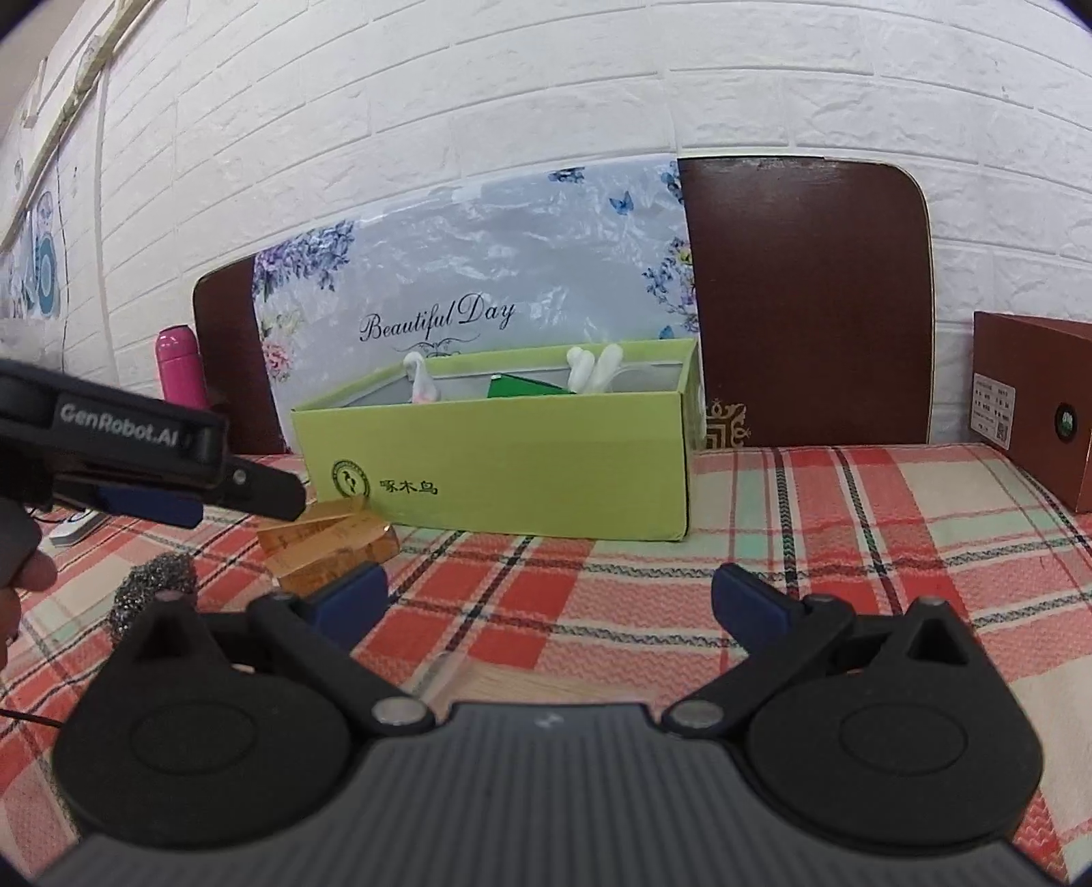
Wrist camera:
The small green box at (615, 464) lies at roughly 277 millimeters from the camera.
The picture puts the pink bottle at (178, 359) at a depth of 532 millimeters.
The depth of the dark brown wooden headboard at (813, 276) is 354 millimeters.
